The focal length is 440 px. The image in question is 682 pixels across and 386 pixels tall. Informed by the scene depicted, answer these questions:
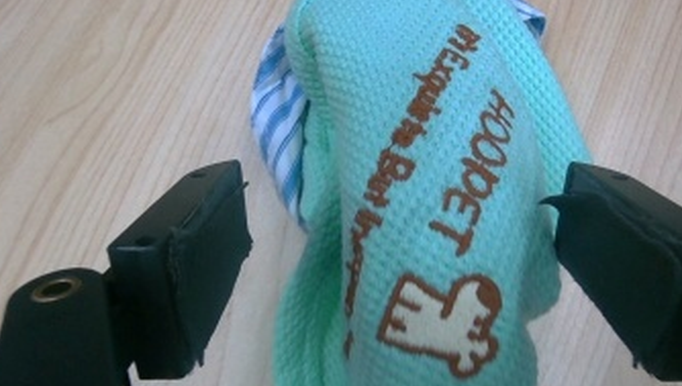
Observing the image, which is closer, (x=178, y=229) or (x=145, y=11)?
(x=178, y=229)

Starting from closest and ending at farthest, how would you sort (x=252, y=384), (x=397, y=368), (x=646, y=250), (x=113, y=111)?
(x=646, y=250), (x=397, y=368), (x=252, y=384), (x=113, y=111)

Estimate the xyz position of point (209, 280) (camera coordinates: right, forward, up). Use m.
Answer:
(-0.025, 0.086, -0.017)

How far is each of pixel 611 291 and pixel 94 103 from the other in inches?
7.68

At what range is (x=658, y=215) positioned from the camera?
7.2 centimetres

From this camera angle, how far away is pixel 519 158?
9.1cm

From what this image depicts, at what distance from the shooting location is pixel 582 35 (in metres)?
0.17

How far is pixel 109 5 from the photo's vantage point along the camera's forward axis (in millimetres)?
201

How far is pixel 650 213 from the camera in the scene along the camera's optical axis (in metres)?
0.07

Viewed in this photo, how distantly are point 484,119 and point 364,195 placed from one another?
32mm

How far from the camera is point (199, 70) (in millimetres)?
187

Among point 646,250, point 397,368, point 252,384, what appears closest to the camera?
point 646,250

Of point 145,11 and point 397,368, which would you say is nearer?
point 397,368

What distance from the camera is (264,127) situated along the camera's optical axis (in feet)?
0.48

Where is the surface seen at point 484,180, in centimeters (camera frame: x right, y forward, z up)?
(3.2, 9.7, 0.3)

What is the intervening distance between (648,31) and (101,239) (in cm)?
22.5

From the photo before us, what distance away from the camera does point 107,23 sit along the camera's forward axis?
7.83 inches

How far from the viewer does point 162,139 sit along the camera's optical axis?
181 millimetres

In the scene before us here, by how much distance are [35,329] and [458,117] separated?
0.09 meters

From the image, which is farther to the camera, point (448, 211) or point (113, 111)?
point (113, 111)

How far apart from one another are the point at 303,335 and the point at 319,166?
0.05 metres

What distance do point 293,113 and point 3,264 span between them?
0.417 ft

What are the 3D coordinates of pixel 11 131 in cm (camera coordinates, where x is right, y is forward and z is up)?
(-13.5, 19.0, 2.5)
